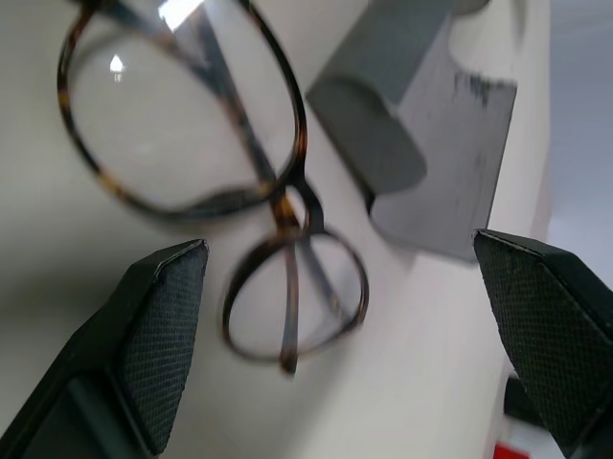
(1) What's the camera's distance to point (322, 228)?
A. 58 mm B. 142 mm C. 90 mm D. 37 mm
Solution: B
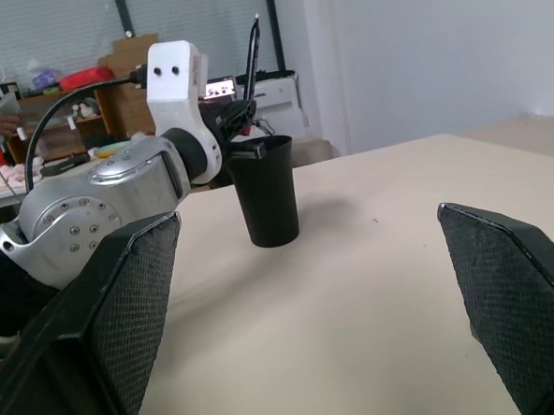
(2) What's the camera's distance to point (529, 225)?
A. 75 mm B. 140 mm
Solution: A
